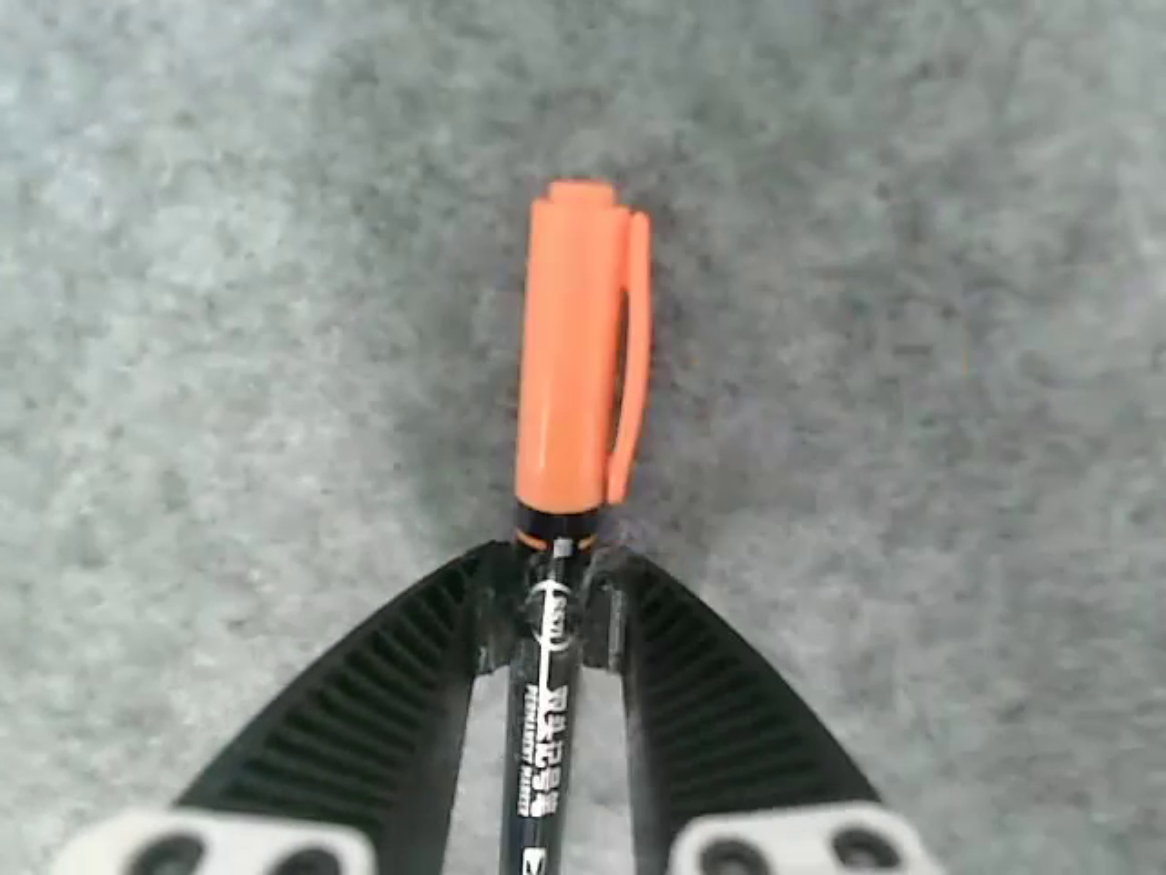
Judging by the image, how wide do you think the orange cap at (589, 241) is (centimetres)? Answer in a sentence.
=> A gripper closing on the orange cap at (589, 241) needs an opening of about 1.6 cm.
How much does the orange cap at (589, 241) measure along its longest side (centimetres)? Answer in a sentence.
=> Tip to tip, the orange cap at (589, 241) measures about 4.1 cm.
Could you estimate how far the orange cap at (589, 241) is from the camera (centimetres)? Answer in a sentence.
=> The image puts the orange cap at (589, 241) at a depth of 9.6 cm.
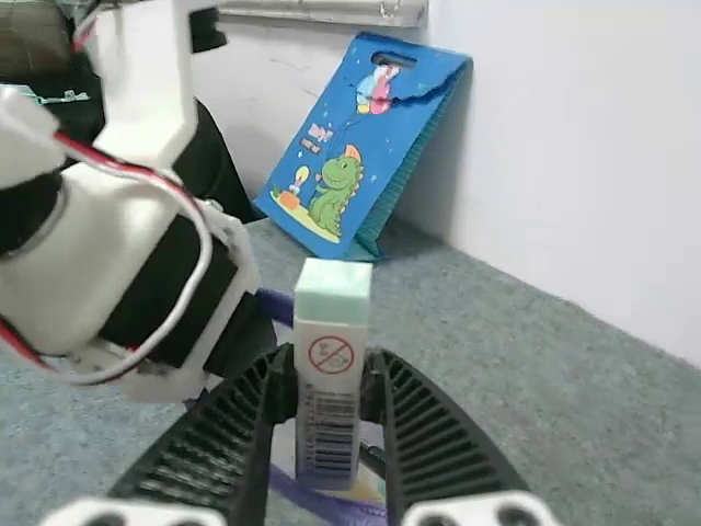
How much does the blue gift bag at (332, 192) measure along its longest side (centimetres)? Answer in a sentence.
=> Tip to tip, the blue gift bag at (332, 192) measures about 25.8 cm.
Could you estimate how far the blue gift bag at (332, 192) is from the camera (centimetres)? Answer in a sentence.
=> The image puts the blue gift bag at (332, 192) at a depth of 57.4 cm.
